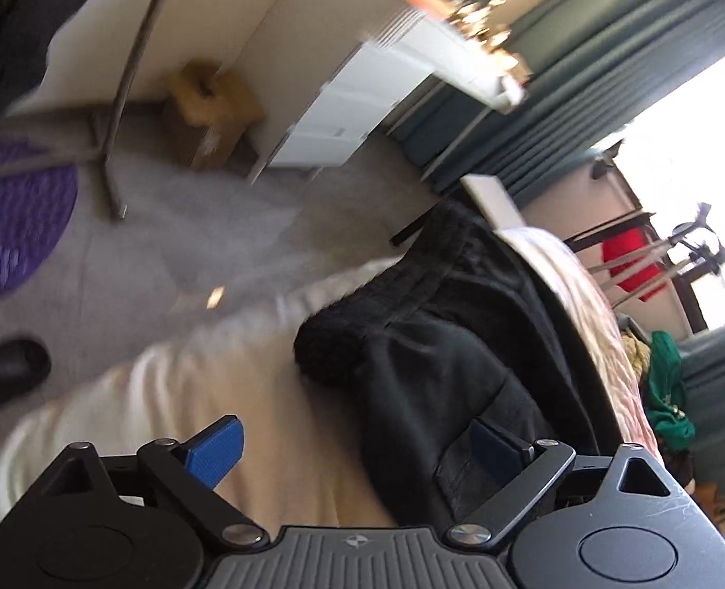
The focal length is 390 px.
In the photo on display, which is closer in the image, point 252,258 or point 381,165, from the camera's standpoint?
point 252,258

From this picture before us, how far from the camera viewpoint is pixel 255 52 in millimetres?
1074

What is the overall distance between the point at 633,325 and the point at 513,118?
118.3 cm

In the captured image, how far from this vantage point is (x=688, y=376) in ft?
4.787

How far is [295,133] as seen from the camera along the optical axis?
1098 mm

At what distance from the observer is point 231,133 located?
1074 millimetres

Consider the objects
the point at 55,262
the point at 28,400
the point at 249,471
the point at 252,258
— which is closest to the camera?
the point at 249,471

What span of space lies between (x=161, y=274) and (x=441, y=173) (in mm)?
1617

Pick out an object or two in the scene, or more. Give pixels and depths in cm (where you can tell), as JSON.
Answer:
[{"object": "dark garment", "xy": [437, 351]}, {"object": "pale bed sheet", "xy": [229, 382]}, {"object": "cardboard box", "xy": [213, 105], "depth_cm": 103.5}]

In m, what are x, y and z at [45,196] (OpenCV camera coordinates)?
(-0.803, -0.274, 0.727)

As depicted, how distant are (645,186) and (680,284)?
0.553 m

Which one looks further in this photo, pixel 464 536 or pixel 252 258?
pixel 252 258

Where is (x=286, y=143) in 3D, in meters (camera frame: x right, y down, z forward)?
(-0.230, -0.467, 1.121)

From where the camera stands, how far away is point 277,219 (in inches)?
49.08

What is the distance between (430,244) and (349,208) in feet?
3.721

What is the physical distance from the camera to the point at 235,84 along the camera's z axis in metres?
1.120

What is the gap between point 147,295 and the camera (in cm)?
83.9

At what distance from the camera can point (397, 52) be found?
0.942 meters
